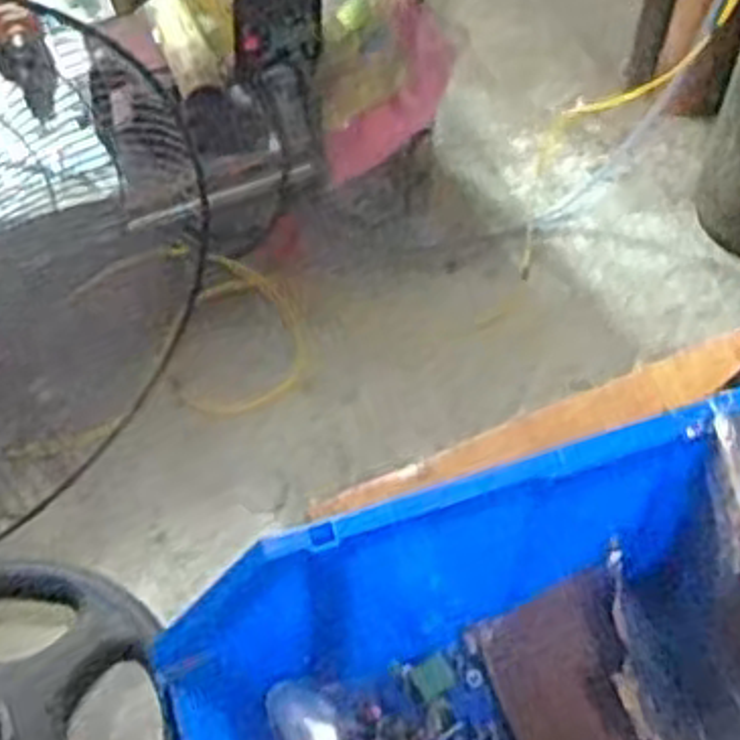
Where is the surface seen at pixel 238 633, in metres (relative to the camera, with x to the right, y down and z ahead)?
(-0.063, 0.128, 0.620)

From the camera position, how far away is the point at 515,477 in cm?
65.2

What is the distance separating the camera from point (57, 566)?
5.354ft

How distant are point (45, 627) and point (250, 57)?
84.8 cm

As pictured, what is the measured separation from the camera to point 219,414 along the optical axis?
1880 mm

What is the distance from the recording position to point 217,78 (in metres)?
1.747

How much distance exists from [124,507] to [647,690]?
46.30 inches

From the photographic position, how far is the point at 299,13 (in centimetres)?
181.7

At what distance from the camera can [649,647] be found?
702mm

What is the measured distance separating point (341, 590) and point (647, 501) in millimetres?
187

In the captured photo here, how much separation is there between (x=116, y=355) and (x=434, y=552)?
1264 millimetres

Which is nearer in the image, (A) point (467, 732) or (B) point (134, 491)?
(A) point (467, 732)

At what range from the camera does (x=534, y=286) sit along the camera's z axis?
195.2cm

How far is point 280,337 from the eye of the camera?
1903 millimetres

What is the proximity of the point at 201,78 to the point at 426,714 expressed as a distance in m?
1.233

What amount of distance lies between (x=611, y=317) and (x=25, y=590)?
0.967 m

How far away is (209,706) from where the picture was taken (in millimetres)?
623

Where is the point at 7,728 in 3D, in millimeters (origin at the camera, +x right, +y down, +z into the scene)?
(-401, 392, 1444)

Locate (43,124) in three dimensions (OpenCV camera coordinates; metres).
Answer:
(-0.493, -0.376, 1.799)
